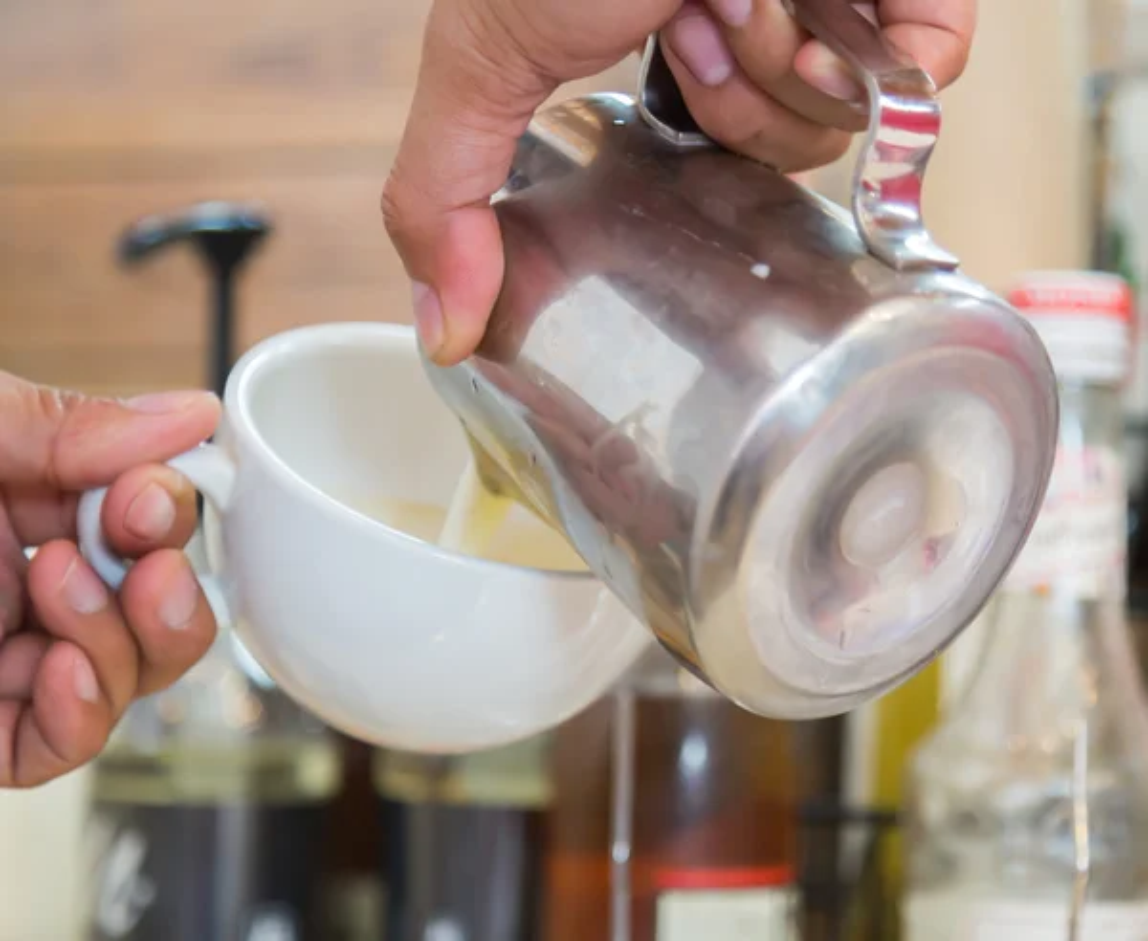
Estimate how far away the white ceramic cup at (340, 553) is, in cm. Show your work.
Edges: (242, 354), (538, 733)
Real span ≈ 14.5 cm
Span in the image = √((538 − 242)² + (733 − 354)²) = 481 px
Focal length ≈ 2770 px
Distance = focal length × real span / span in the image = 2770 × 14.5 / 481 = 83.5 cm
